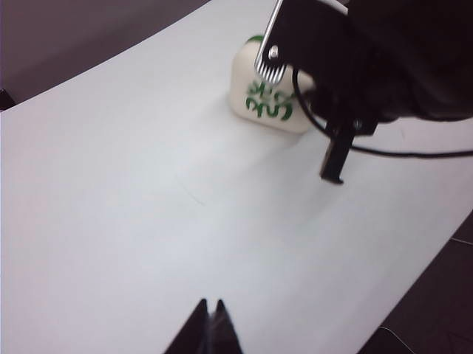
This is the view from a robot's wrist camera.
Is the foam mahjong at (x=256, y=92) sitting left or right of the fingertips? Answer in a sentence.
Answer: Horizontally, the foam mahjong at (x=256, y=92) is offset from the gripper to the right.
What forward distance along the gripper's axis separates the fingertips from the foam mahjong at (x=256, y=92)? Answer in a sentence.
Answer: In the pointing direction, the distance still to close between the jaws and the foam mahjong at (x=256, y=92) is 28 centimeters.
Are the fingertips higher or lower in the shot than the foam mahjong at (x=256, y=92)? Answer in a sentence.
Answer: In the shot, the fingertips appear lower than the foam mahjong at (x=256, y=92).
